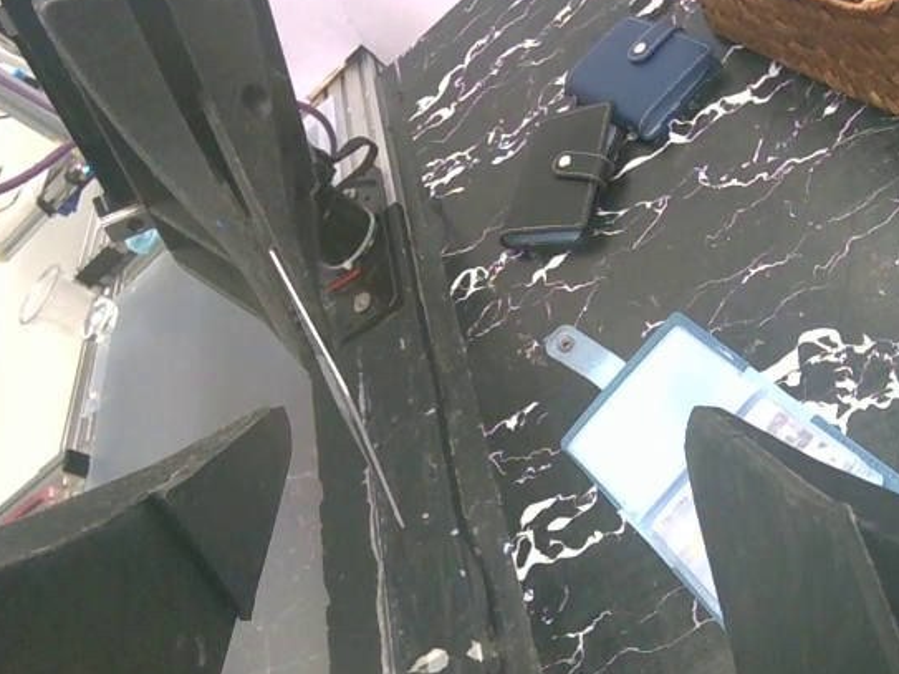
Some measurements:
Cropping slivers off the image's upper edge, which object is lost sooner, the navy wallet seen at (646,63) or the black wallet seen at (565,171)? the navy wallet
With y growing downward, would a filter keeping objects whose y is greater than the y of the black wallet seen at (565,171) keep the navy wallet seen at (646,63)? no
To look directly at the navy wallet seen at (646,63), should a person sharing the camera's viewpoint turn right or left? right
